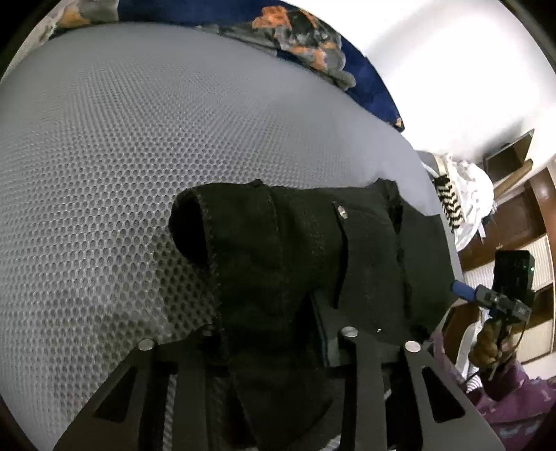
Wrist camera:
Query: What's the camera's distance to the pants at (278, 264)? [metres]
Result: Estimated at 0.092m.
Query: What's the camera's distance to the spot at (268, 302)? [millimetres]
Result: 87mm, roughly.
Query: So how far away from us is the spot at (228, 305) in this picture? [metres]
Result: I'd say 0.079m.
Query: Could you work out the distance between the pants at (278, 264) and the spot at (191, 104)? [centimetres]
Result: Roughly 17.5cm in a straight line.
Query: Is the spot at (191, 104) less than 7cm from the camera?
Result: No.
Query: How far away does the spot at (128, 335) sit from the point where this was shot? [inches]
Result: It's roughly 3.3in from the lens.
